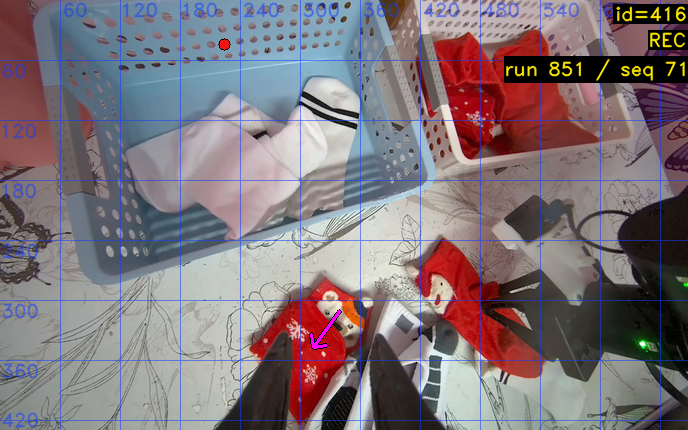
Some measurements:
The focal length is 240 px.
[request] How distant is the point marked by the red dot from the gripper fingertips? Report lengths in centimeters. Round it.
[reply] Around 30 cm to the point marked by the red dot.
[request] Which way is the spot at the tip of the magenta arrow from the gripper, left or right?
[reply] Confirmed: left.
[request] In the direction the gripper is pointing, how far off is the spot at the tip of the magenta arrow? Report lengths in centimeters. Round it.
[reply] 10 cm.
